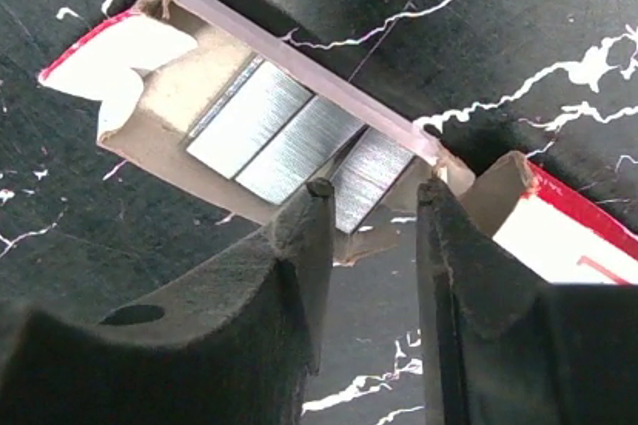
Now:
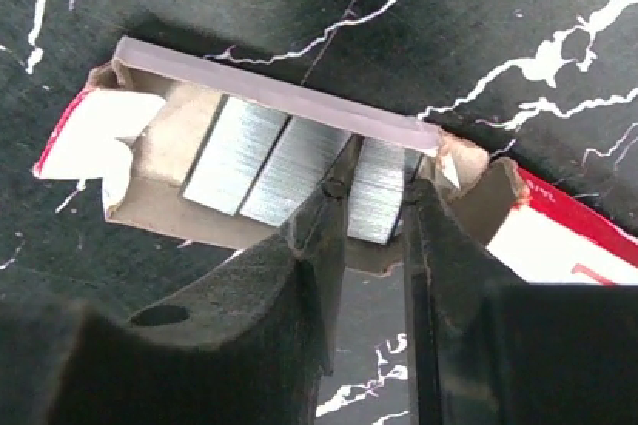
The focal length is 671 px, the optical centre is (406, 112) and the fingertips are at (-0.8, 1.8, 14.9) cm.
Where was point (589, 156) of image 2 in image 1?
[623, 162]
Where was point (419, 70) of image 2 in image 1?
[470, 65]
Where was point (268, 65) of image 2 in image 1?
[326, 50]
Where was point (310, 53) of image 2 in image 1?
[368, 41]
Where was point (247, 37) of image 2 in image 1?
[310, 22]
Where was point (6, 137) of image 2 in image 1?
[66, 102]
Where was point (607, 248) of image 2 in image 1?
[623, 249]
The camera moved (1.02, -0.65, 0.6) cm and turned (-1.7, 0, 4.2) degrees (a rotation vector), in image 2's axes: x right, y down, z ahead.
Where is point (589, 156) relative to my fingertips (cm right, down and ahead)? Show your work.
Match in image 1: (623, 162)
Lens distortion: small
Without the rotation = (623, 162) rotated by (1.7, 0, -4.2) degrees = (625, 126)
Disparity in x = 625 - 589 = 36 px
Pixels from centre = 625 - 406 = 219 px
Depth = (focal length * move right - pixels from centre * move ahead) / disparity = (671 * 1.02 - 219 * 0.6) / 36 = (684.42 - 131.4) / 36 = 553.02 / 36 = 15.4 cm
Right of the camera = (x - centre x) * depth / focal length = (589 - 406) * 15.4 / 671 = 4.2 cm
Down from the camera = (y - centre y) * depth / focal length = (156 - 112) * 15.4 / 671 = 1.0 cm
Offset = (right, down, depth) - fingertips = (4.2, 1.0, 15.4) - (-0.8, 1.8, 14.9) = (5.0, -0.8, 0.5) cm
Between the fingers? no
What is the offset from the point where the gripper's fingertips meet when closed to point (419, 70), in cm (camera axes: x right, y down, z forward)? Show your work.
Match in image 1: (470, 65)
Lens distortion: small
Without the rotation = (470, 65) rotated by (1.7, 0, -4.2) degrees = (466, 40)
Disparity in x = 466 - 419 = 47 px
Pixels from centre = 466 - 406 = 60 px
Depth = (focal length * move right - pixels from centre * move ahead) / disparity = (671 * 1.02 - 60 * 0.6) / 47 = (684.42 - 36) / 47 = 648.42 / 47 = 13.8 cm
Right of the camera = (x - centre x) * depth / focal length = (419 - 406) * 13.8 / 671 = 0.3 cm
Down from the camera = (y - centre y) * depth / focal length = (70 - 112) * 13.8 / 671 = -0.9 cm
Offset = (right, down, depth) - fingertips = (0.3, -0.9, 13.8) - (-0.8, 1.8, 14.9) = (1.1, -2.7, -1.1) cm
Between the fingers? no
